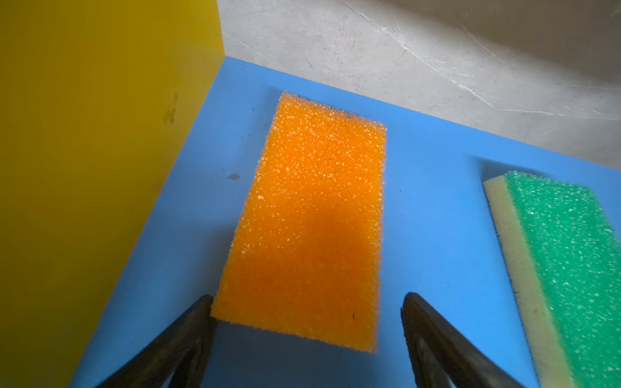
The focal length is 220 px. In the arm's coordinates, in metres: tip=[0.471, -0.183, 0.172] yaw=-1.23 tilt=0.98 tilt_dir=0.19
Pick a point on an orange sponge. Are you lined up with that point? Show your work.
Orange sponge: at (300, 286)
Going straight down, the gripper lands at: (310, 308)
Gap right in the picture ≈ -0.006 m
Gap up in the picture ≈ 0.008 m
Picture right, in the arm's axes = (cos(yaw), sin(yaw)) = (cos(-1.23), sin(-1.23)) = (0.334, -0.942)
Picture up, in the arm's axes = (-sin(yaw), cos(yaw)) = (0.942, 0.334)
Move = gap right × picture right + gap up × picture up = -0.006 × (0.334, -0.942) + 0.008 × (0.942, 0.334) = (0.006, 0.008) m
Goal = tip + move = (0.471, -0.183) + (0.006, 0.008) = (0.477, -0.175) m
Length of the move = √(0.006² + 0.008²) = 0.010 m
Lined up (within 0.02 m)? 0.010 < 0.02, so yes
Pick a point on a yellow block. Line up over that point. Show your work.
Yellow block: at (108, 69)
Going straight down, the gripper lands at: (310, 308)
Gap right in the picture ≈ -0.077 m
Gap up in the picture ≈ 0.064 m
Picture right, in the arm's axes = (cos(yaw), sin(yaw)) = (cos(-1.23), sin(-1.23)) = (0.334, -0.942)
Picture up, in the arm's axes = (-sin(yaw), cos(yaw)) = (0.942, 0.334)
Move = gap right × picture right + gap up × picture up = -0.077 × (0.334, -0.942) + 0.064 × (0.942, 0.334) = (0.035, 0.094) m
Goal = tip + move = (0.471, -0.183) + (0.035, 0.094) = (0.506, -0.089) m
Length of the move = √(0.035² + 0.094²) = 0.100 m
Lined up to begin with (within 0.02 m)? 0.100 ≥ 0.02, so no
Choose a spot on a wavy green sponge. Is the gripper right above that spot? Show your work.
Wavy green sponge: at (561, 245)
Going straight down, the gripper lands at: (310, 308)
Gap right in the picture ≈ 0.147 m
Gap up in the picture ≈ 0.029 m
Picture right, in the arm's axes = (cos(yaw), sin(yaw)) = (cos(-1.23), sin(-1.23)) = (0.334, -0.942)
Picture up, in the arm's axes = (-sin(yaw), cos(yaw)) = (0.942, 0.334)
Move = gap right × picture right + gap up × picture up = 0.147 × (0.334, -0.942) + 0.029 × (0.942, 0.334) = (0.076, -0.129) m
Goal = tip + move = (0.471, -0.183) + (0.076, -0.129) = (0.547, -0.312) m
Length of the move = √(0.076² + (-0.129)²) = 0.150 m
Lined up (within 0.02 m)? 0.150 ≥ 0.02, so no
